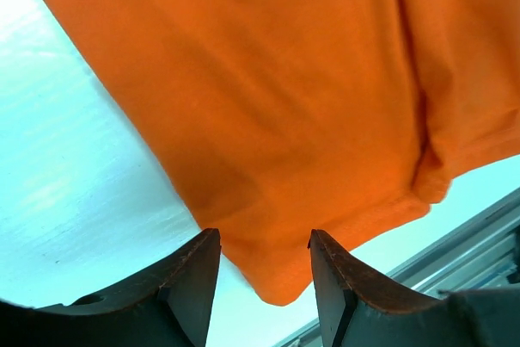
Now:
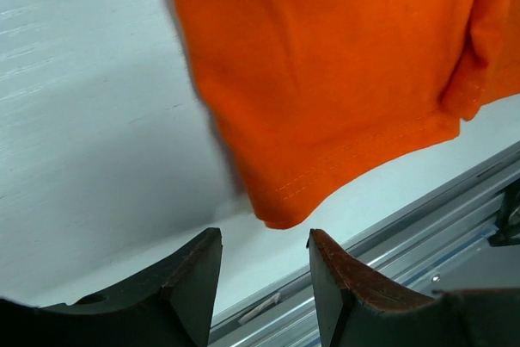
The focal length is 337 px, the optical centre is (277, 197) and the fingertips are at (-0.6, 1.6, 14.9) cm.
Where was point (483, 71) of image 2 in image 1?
[441, 170]
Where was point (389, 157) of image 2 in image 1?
[366, 239]
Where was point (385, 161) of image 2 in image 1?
[363, 242]
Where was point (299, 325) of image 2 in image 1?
out of view
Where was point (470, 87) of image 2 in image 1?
[433, 181]
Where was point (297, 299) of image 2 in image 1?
[315, 344]
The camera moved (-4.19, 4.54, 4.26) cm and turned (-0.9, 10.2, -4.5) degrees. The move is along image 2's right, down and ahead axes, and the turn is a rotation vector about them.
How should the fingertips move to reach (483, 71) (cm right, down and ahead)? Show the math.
In image 1: (441, 170)
Lens distortion: small
Corrected for the turn = (441, 170) rotated by (0.9, -10.2, 4.5) degrees = (374, 176)
Disparity in x = 374 - 483 = -109 px
Pixels from centre = 374 - 277 = 97 px
Depth = (focal length · move right - pixels from centre · move ahead) / disparity = (337 · (-4.19) - 97 · 4.26) / (-109) = (-1412.03 - 413.22) / (-109) = -1825.25 / (-109) = 16.7 cm
Right of the camera = (x - centre x) · depth / focal length = (483 - 277) · 16.7 / 337 = 10.2 cm
Down from the camera = (y - centre y) · depth / focal length = (71 - 197) · 16.7 / 337 = -6.2 cm
From the fingertips = (right, down, depth) - fingertips = (10.2, -6.2, 16.7) - (-0.6, 1.6, 14.9) = (10.8, -7.8, 1.8) cm
Would the fingertips close on that exact spot? no
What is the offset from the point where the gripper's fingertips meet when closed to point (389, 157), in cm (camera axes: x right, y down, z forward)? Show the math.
In image 1: (366, 239)
Lens distortion: small
Corrected for the turn = (366, 239) rotated by (0.9, -10.2, 4.5) degrees = (301, 237)
Disparity in x = 301 - 389 = -88 px
Pixels from centre = 301 - 277 = 24 px
Depth = (focal length · move right - pixels from centre · move ahead) / disparity = (337 · (-4.19) - 24 · 4.26) / (-88) = (-1412.03 - 102.24) / (-88) = -1514.27 / (-88) = 17.2 cm
Right of the camera = (x - centre x) · depth / focal length = (389 - 277) · 17.2 / 337 = 5.7 cm
Down from the camera = (y - centre y) · depth / focal length = (157 - 197) · 17.2 / 337 = -2.0 cm
From the fingertips = (right, down, depth) - fingertips = (5.7, -2.0, 17.2) - (-0.6, 1.6, 14.9) = (6.3, -3.6, 2.3) cm
Would the fingertips close on that exact spot? no
